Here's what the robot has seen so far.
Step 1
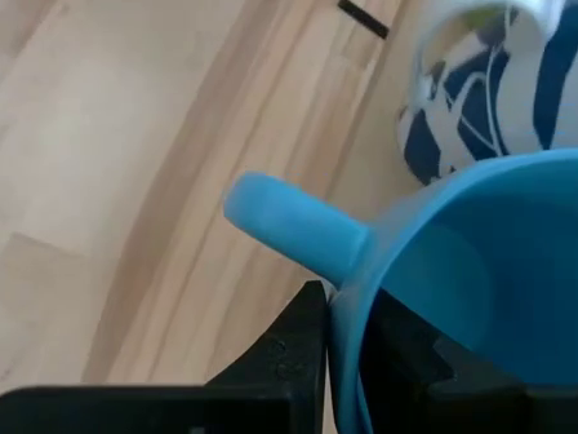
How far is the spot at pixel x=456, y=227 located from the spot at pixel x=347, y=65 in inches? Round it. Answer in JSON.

{"estimate_in": 11}

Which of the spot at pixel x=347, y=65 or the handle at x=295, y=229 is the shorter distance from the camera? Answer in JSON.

{"estimate": "handle at x=295, y=229"}

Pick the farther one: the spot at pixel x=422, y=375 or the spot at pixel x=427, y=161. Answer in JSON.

{"estimate": "spot at pixel x=427, y=161"}

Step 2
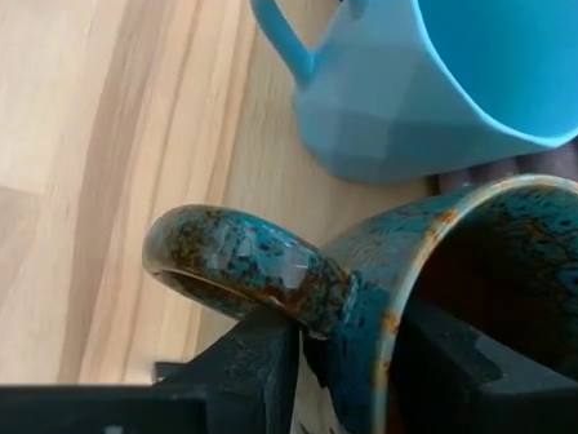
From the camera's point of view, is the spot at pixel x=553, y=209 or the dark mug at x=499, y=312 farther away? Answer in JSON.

{"estimate": "dark mug at x=499, y=312"}

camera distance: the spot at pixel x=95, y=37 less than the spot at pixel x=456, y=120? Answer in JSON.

{"estimate": false}

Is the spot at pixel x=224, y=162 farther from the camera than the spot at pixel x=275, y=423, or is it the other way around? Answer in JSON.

{"estimate": "spot at pixel x=224, y=162"}

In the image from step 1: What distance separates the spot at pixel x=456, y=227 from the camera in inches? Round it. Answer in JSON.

{"estimate_in": 5}

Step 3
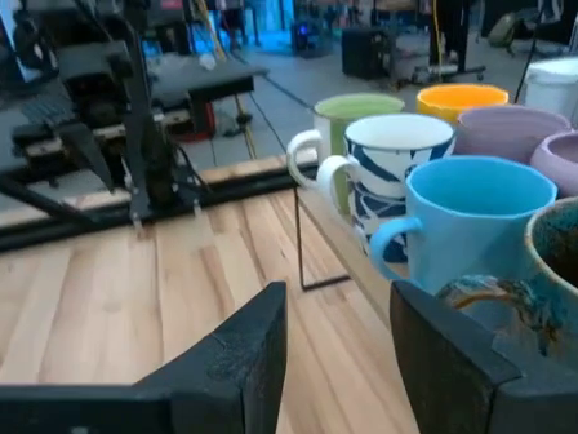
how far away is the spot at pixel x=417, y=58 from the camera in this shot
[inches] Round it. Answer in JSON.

{"estimate_in": 187}

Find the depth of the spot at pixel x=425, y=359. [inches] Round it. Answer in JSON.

{"estimate_in": 3}

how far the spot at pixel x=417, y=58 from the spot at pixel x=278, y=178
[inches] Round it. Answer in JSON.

{"estimate_in": 178}

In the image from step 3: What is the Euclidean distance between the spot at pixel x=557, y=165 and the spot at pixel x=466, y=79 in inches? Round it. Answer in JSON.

{"estimate_in": 179}

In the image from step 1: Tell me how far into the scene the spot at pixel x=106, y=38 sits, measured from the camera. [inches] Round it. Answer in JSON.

{"estimate_in": 12}

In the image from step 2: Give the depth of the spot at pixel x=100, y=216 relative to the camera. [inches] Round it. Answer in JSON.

{"estimate_in": 12}

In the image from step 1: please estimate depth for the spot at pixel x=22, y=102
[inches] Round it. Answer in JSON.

{"estimate_in": 11}

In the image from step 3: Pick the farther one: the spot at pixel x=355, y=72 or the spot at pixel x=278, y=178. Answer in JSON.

{"estimate": "spot at pixel x=355, y=72"}

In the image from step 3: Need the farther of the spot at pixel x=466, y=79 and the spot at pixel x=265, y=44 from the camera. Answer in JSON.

{"estimate": "spot at pixel x=265, y=44"}

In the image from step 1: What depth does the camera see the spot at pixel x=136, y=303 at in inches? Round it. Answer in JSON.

{"estimate_in": 12}

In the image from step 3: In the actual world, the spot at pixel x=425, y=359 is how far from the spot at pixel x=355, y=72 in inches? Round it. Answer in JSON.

{"estimate_in": 201}

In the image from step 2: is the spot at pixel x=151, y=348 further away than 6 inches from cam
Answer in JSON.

{"estimate": true}

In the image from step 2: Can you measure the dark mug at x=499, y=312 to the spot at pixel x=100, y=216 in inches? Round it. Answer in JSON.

{"estimate_in": 10}

